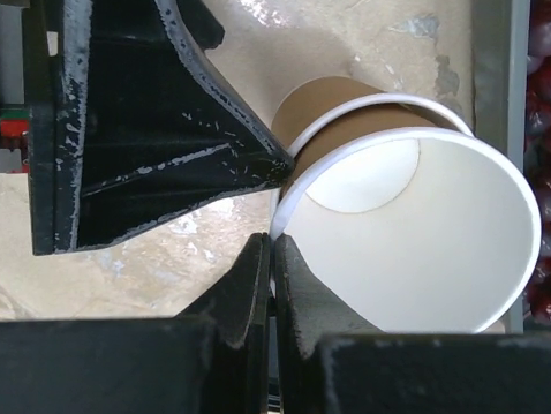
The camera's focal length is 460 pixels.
Query: Which one is closer to the lens, the point at [55, 276] or the point at [495, 40], in this image?
Result: The point at [495, 40]
Query: Camera-to-point at [85, 292] range?
Result: Approximately 28.9 centimeters
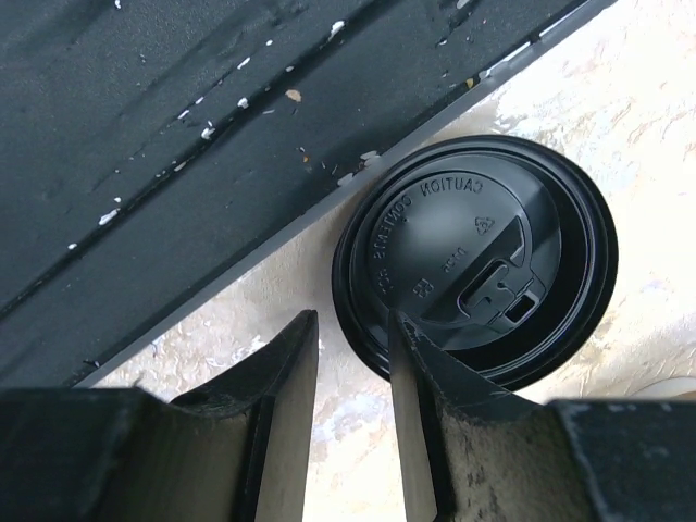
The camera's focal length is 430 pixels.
Query: Which one is closer to the lens, the point at [523, 156] or the point at [384, 319], in this image?
Result: The point at [523, 156]
Query: Camera-to-point at [661, 374] range?
Result: Approximately 19.6 centimeters
